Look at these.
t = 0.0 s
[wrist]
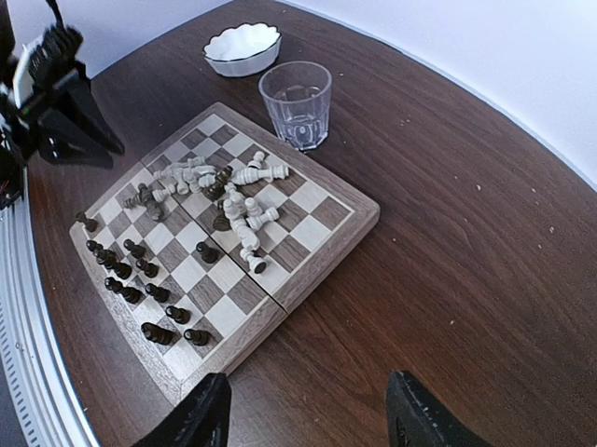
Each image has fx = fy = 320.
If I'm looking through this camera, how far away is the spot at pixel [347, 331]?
About 289 mm from the camera.
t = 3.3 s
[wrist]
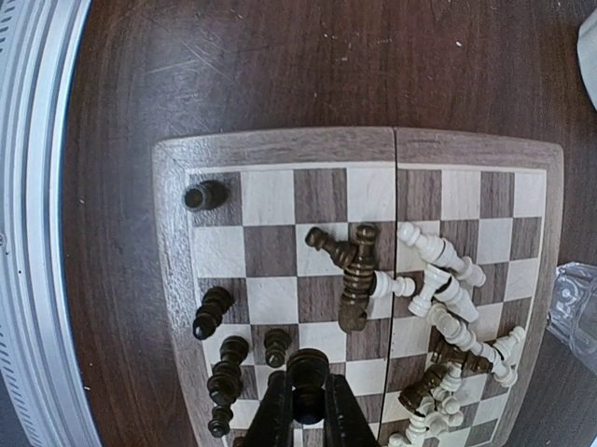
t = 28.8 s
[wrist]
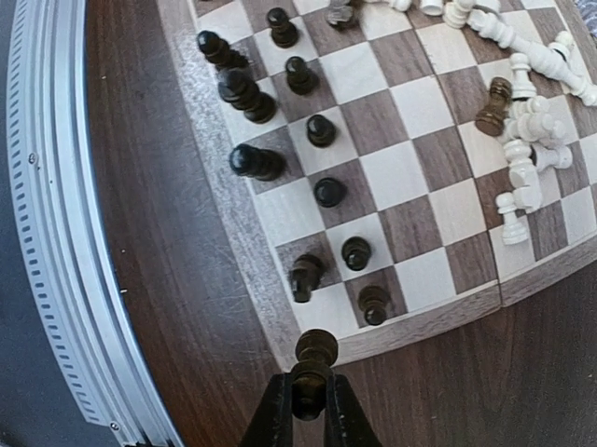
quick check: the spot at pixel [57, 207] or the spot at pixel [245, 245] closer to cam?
The spot at pixel [245, 245] is closer.
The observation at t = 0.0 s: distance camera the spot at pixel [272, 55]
491 mm from the camera.
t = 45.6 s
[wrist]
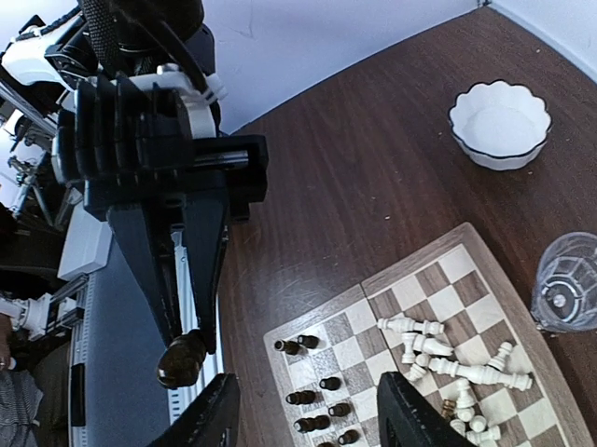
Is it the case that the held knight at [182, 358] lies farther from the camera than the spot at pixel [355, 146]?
nope
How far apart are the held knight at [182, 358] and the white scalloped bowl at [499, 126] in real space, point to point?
About 447 mm apart.
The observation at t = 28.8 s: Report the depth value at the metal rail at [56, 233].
It's roughly 223 mm from the lens.
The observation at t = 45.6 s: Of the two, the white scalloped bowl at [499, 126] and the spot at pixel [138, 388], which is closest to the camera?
That would be the white scalloped bowl at [499, 126].
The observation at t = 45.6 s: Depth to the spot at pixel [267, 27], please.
548 mm, roughly.
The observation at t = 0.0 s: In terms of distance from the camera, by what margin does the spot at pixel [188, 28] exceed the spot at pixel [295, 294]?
by 361 mm
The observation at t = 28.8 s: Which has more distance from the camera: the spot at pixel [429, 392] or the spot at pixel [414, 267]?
The spot at pixel [429, 392], I'd say.
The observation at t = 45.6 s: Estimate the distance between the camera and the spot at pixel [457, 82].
Depth: 446 mm.
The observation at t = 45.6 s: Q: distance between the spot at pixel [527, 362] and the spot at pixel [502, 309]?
That's roughly 61 mm.
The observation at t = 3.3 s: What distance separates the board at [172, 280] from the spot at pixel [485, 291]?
Around 205 mm.
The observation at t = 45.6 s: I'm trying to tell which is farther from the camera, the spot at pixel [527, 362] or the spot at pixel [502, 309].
Looks like the spot at pixel [502, 309].
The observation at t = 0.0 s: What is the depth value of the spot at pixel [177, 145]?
399 mm.
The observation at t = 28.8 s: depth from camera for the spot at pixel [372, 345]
It's 174 mm away.
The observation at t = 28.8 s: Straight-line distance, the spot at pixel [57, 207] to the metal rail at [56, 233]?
Best guess: 23 mm.
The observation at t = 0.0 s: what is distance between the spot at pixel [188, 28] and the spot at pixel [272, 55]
Somewhere around 339 mm.
